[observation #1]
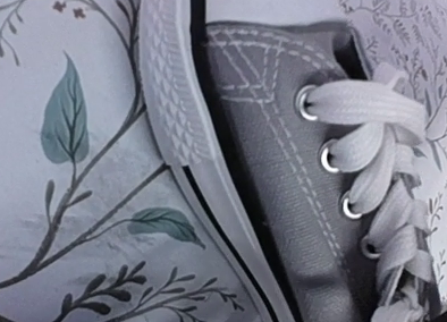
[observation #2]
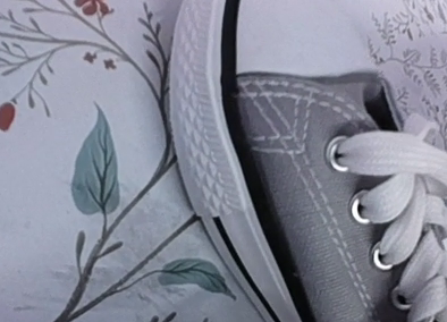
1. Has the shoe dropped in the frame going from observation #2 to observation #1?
no
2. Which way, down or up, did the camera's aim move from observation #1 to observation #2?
up
